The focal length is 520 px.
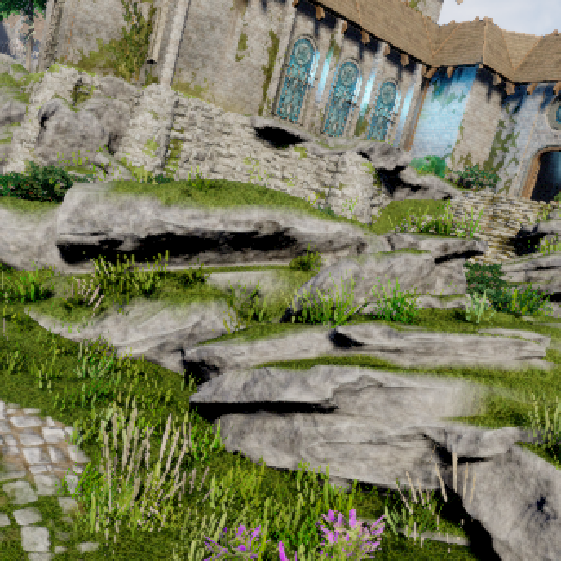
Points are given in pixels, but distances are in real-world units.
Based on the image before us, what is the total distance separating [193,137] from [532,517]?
61.9 ft

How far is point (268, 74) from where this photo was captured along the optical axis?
917 inches

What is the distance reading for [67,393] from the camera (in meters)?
7.97

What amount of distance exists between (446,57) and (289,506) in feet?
91.8

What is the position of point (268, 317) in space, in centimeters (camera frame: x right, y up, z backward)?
(-29, -74, -1067)

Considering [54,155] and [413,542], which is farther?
[54,155]

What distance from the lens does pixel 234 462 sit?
24.1ft

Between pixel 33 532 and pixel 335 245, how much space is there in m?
8.56

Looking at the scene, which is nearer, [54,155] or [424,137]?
[54,155]

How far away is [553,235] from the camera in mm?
18006

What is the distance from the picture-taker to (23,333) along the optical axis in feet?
30.6

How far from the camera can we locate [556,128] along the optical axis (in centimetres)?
2685

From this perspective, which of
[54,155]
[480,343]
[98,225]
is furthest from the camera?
[54,155]

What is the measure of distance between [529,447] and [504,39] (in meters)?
29.4

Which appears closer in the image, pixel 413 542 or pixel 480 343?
pixel 413 542

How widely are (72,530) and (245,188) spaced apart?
27.8 ft

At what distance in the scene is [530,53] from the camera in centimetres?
2911

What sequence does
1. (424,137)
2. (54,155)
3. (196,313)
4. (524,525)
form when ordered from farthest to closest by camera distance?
1. (424,137)
2. (54,155)
3. (196,313)
4. (524,525)

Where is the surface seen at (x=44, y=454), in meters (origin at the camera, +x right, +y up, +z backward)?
(-2.91, -2.13, -6.22)

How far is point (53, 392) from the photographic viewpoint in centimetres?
789

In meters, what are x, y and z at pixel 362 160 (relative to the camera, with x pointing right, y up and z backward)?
(3.18, 4.78, -21.02)

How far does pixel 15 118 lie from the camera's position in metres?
23.0

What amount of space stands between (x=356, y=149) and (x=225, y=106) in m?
6.03
